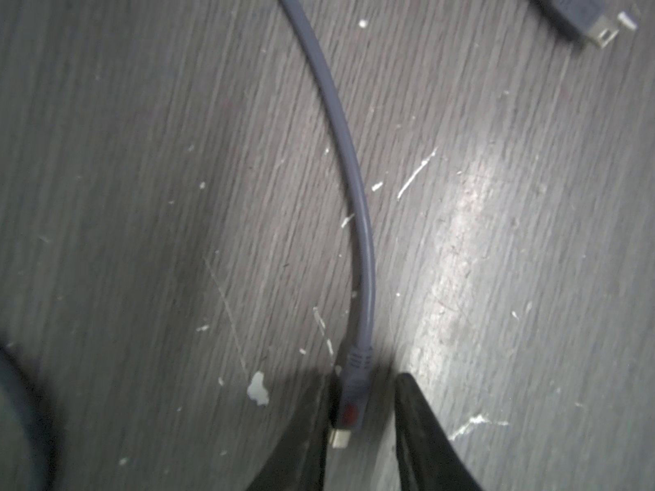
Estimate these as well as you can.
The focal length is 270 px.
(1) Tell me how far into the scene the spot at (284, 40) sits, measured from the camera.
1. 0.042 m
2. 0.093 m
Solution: 2
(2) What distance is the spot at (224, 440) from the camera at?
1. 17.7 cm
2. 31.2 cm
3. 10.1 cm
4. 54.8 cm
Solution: 3
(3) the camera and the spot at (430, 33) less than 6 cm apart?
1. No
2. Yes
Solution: 1
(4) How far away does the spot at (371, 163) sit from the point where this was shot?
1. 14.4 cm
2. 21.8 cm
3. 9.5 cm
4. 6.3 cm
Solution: 3
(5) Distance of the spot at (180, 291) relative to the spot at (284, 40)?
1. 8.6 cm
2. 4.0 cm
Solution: 1
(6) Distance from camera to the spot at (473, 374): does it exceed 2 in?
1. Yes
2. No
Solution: 1
